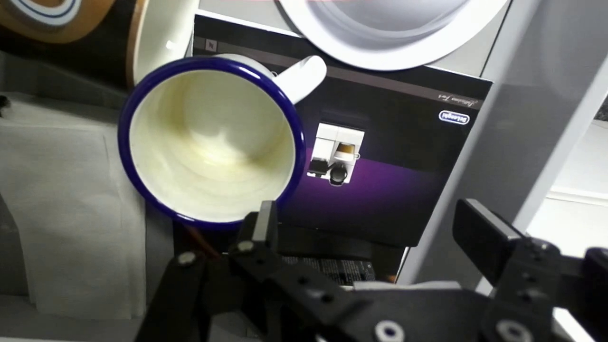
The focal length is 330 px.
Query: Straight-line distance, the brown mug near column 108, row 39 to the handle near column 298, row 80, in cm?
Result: 8.4 cm
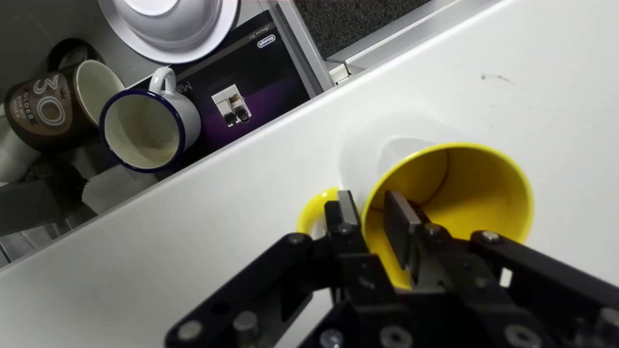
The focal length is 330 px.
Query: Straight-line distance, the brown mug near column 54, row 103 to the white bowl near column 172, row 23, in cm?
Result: 14.8 cm
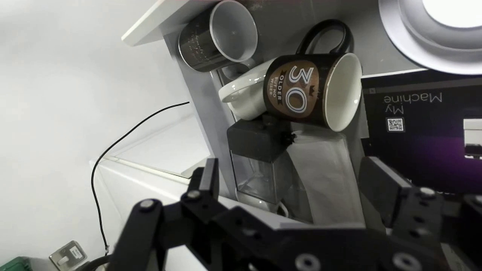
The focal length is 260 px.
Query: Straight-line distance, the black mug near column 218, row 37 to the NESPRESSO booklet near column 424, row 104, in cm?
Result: 27.0 cm
